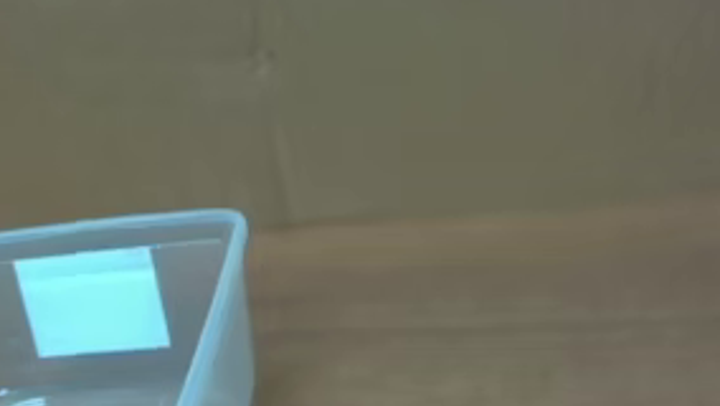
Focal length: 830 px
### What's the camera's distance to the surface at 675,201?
Somewhere near 60.8 centimeters.

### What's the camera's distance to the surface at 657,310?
Somewhere near 47.9 centimeters.

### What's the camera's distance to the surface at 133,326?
Somewhere near 45.2 centimeters.

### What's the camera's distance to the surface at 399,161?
Somewhere near 62.6 centimeters.

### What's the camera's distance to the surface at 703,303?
Somewhere near 48.2 centimeters.

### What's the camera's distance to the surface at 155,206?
Somewhere near 64.5 centimeters.

